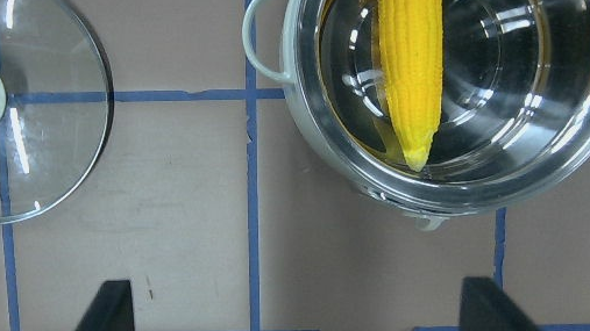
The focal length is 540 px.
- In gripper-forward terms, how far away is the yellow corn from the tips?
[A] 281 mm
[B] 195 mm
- A
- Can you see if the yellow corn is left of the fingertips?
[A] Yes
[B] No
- B
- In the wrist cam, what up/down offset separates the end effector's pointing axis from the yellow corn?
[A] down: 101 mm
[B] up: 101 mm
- B
